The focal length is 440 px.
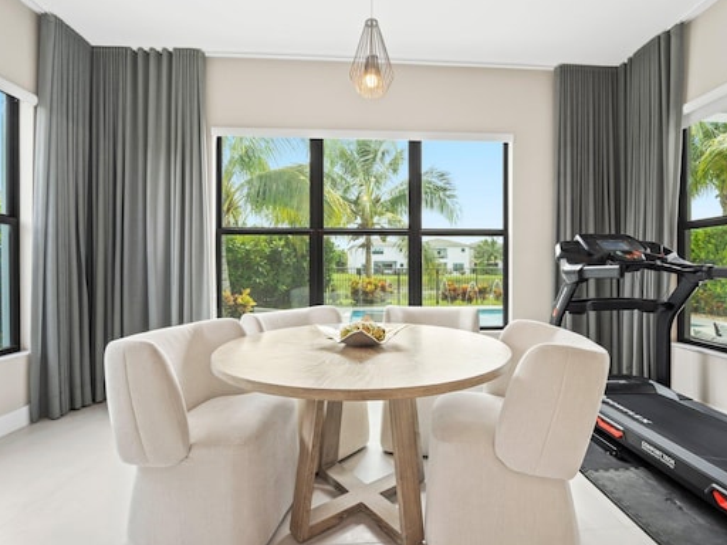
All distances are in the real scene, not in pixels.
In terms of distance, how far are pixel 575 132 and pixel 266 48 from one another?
2.61 meters

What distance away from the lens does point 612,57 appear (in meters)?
3.44

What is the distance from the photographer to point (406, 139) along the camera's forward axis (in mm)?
3669

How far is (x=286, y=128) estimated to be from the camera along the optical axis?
3.64m

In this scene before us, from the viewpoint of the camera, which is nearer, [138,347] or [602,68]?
[138,347]

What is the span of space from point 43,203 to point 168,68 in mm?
1354

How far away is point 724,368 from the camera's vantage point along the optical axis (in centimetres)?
259

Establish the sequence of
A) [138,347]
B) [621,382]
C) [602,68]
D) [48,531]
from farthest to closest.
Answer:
[602,68] → [621,382] → [48,531] → [138,347]

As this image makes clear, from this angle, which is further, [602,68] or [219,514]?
[602,68]

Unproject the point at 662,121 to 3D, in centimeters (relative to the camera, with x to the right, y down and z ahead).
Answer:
(217, -109, 306)

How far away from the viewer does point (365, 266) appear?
12.6 feet

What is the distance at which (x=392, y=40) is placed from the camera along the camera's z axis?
331cm

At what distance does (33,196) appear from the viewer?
3.09m

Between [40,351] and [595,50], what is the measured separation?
15.0 feet

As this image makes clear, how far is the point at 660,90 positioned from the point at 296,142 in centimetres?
282

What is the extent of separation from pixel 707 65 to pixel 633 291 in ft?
5.30

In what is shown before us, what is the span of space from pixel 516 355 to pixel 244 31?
9.62ft

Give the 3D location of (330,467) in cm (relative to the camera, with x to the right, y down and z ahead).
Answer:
(-16, 96, 220)

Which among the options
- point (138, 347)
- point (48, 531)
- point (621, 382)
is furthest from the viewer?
point (621, 382)

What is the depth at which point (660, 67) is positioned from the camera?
304 centimetres

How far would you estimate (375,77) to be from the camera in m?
2.14

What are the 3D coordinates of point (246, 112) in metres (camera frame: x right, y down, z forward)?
(-0.94, -1.29, 3.64)

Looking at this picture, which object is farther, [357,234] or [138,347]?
[357,234]
